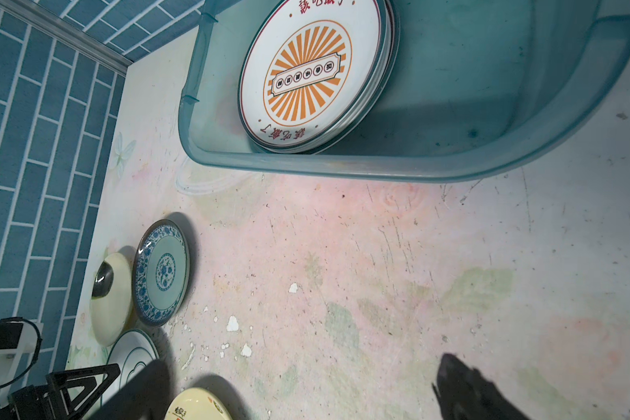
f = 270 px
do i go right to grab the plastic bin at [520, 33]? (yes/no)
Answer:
Yes.
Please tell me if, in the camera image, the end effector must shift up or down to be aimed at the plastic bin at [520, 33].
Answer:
Up, as the camera sees it.
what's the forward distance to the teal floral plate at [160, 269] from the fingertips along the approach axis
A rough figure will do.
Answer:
Roughly 290 mm.
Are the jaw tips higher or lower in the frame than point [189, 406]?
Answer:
In the frame, the jaw tips appear higher than point [189, 406].
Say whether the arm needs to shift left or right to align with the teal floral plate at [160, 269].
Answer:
Left!
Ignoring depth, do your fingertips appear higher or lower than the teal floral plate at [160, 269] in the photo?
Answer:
In the photo, the fingertips appear lower than the teal floral plate at [160, 269].
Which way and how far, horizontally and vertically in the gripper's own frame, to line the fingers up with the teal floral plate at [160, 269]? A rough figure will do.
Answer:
Go 218 mm to the left and 187 mm down.
